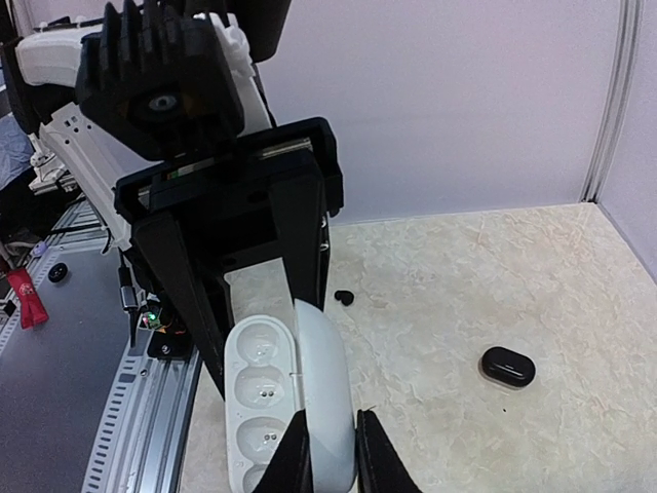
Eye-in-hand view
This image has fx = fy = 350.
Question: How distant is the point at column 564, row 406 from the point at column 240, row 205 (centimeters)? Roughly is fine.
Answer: 40 centimeters

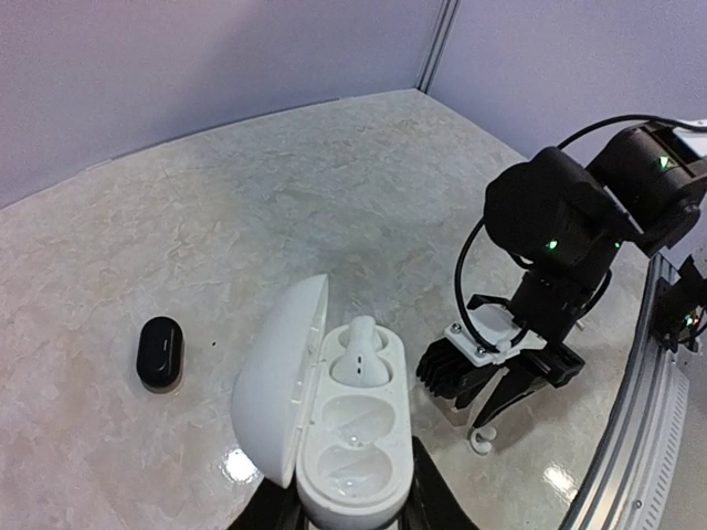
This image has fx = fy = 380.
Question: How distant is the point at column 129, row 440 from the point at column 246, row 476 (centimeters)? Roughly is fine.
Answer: 10 centimeters

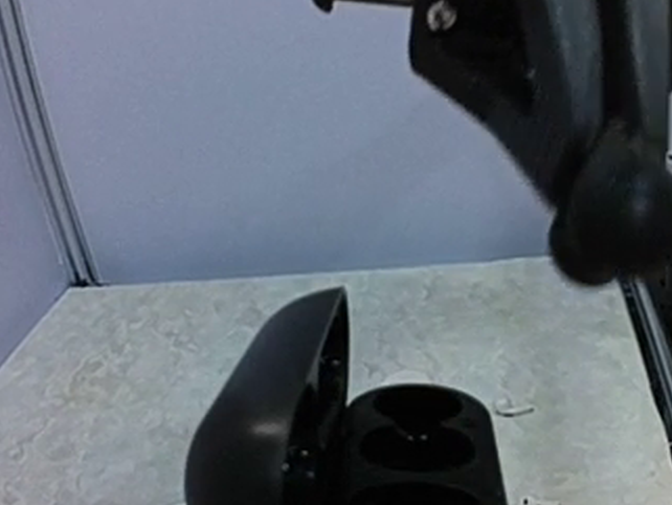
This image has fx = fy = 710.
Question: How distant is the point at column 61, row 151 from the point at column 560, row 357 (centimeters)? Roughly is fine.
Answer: 70 centimeters

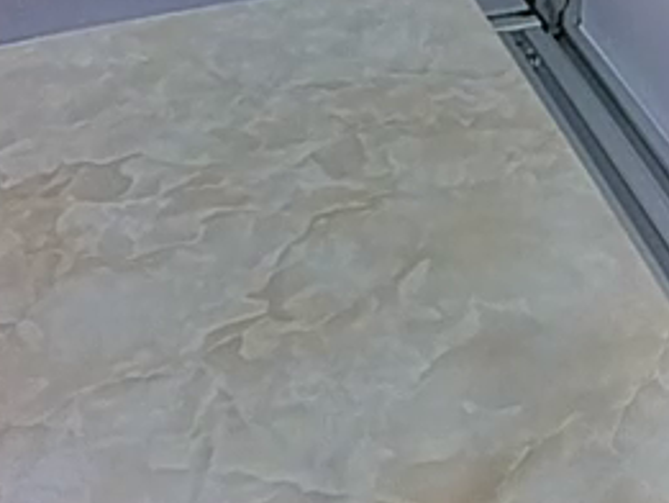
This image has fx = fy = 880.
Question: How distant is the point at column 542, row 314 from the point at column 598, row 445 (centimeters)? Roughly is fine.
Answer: 5 centimeters

